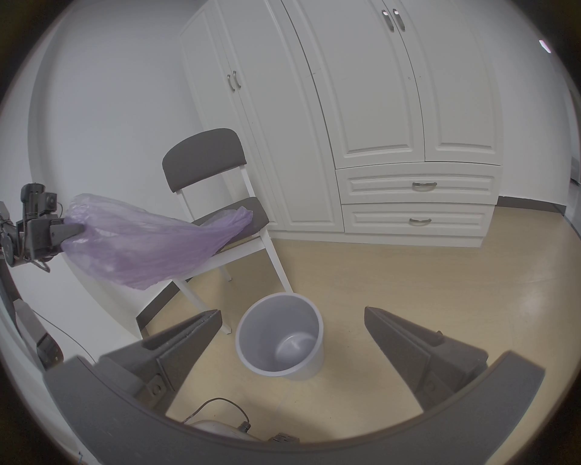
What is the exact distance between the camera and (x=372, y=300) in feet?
1.859

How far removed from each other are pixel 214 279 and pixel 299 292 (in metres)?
0.619

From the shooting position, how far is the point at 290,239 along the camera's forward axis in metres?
1.134

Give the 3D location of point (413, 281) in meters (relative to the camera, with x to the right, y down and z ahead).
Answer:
(0.534, 0.212, 0.561)

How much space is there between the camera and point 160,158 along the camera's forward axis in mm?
829

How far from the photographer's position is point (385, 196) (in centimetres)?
64.9

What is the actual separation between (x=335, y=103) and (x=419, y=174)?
455mm

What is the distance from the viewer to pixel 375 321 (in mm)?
76

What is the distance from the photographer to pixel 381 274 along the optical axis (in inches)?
25.91

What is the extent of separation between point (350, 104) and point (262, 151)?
50.8 centimetres

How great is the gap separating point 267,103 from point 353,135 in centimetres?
44.0

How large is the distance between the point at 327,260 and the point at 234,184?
80.4 cm

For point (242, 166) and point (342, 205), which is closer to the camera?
point (242, 166)

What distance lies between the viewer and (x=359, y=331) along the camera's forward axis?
18.82 inches

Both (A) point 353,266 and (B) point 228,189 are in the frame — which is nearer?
(A) point 353,266

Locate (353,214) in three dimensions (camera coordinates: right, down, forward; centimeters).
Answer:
(32.9, -9.7, 79.1)

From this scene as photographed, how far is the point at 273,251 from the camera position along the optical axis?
0.494 meters

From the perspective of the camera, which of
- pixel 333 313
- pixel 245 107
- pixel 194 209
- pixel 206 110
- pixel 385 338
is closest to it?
pixel 385 338

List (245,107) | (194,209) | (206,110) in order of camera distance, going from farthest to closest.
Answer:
(194,209) > (206,110) > (245,107)

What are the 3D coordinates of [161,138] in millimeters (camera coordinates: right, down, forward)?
(-908, -658, 793)

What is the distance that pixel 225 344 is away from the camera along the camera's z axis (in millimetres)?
565

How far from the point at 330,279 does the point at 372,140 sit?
0.653m
